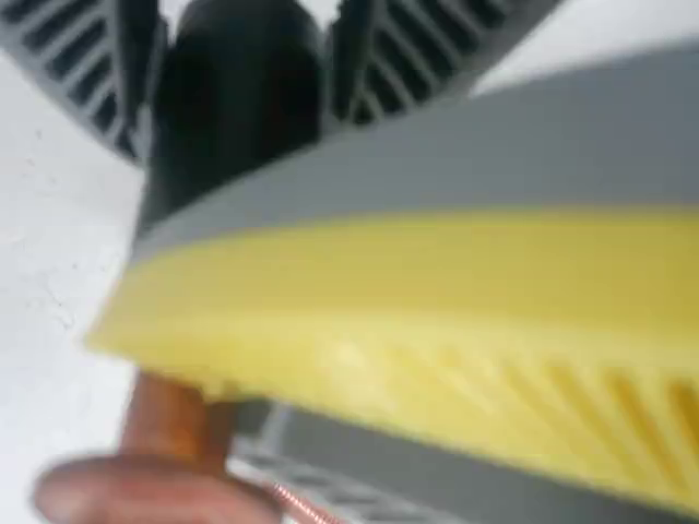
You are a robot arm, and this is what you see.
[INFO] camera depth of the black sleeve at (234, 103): 7.8 cm.
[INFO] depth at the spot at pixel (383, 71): 7.2 cm.
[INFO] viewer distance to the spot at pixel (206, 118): 7.8 cm.
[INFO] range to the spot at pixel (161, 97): 8.3 cm.
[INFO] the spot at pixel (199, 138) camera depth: 7.7 cm.
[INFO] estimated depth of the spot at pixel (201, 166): 7.5 cm.
